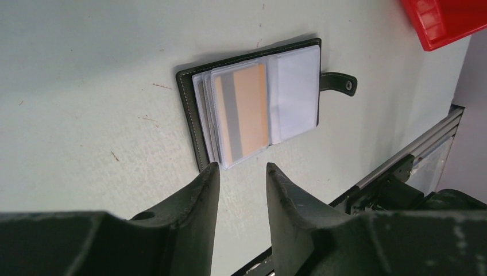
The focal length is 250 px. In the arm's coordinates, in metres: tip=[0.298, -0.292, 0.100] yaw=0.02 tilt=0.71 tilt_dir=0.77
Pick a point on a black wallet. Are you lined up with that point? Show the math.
Black wallet: at (249, 93)
Going straight down, the gripper lands at: (191, 126)
Error right in the image ≈ 0.056 m
Error up in the image ≈ 0.023 m
Image right, in the arm's axes = (cos(yaw), sin(yaw)) = (cos(0.02), sin(0.02)) = (1.000, 0.020)
Image up, in the arm's axes = (-sin(yaw), cos(yaw)) = (-0.020, 1.000)
Move = error right × image right + error up × image up = 0.056 × (1.000, 0.020) + 0.023 × (-0.020, 1.000) = (0.056, 0.024) m
Goal = tip + move = (0.298, -0.292) + (0.056, 0.024) = (0.354, -0.268) m
Distance to move = √(0.056² + 0.024²) = 0.061 m
Lined up (within 0.02 m)? 0.061 ≥ 0.02, so no
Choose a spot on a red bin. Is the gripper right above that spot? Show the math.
Red bin: at (445, 19)
Going straight down, the gripper lands at: (191, 126)
Error right in the image ≈ 0.349 m
Error up in the image ≈ 0.088 m
Image right, in the arm's axes = (cos(yaw), sin(yaw)) = (cos(0.02), sin(0.02)) = (1.000, 0.020)
Image up, in the arm's axes = (-sin(yaw), cos(yaw)) = (-0.020, 1.000)
Move = error right × image right + error up × image up = 0.349 × (1.000, 0.020) + 0.088 × (-0.020, 1.000) = (0.347, 0.095) m
Goal = tip + move = (0.298, -0.292) + (0.347, 0.095) = (0.645, -0.197) m
Distance to move = √(0.347² + 0.095²) = 0.360 m
Lined up (within 0.02 m)? 0.360 ≥ 0.02, so no
